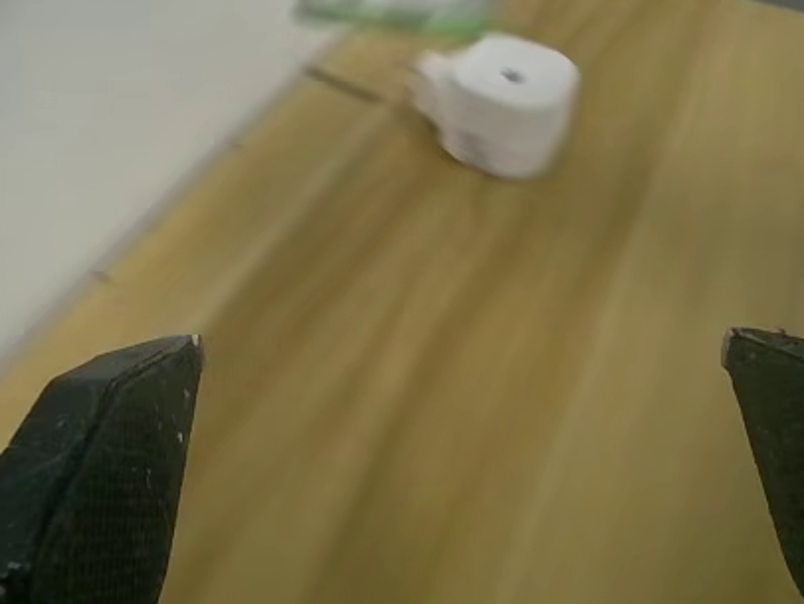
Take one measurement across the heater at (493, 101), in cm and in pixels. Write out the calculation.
Actual size: about 8.3 cm
Endpoints: (416, 76), (569, 127)
Apparent size = sqrt((569 - 416)^2 + (127 - 76)^2) = 161 px
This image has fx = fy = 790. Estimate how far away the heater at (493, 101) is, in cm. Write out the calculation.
Depth = focal length * actual size / apparent size = 790 * 8.3 / 161 = 40.7 cm
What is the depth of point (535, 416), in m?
0.31
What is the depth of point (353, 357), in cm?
32.6
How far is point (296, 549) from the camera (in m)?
0.27
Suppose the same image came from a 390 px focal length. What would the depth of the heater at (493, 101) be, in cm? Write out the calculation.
Depth = focal length * actual size / apparent size = 390 * 8.3 / 161 = 20.1 cm
